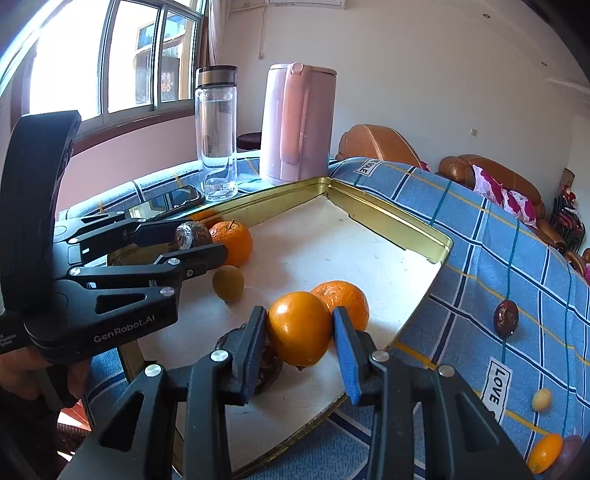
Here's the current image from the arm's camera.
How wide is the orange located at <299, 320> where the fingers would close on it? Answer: 1.3 in
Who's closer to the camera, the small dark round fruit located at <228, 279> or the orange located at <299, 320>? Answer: the orange
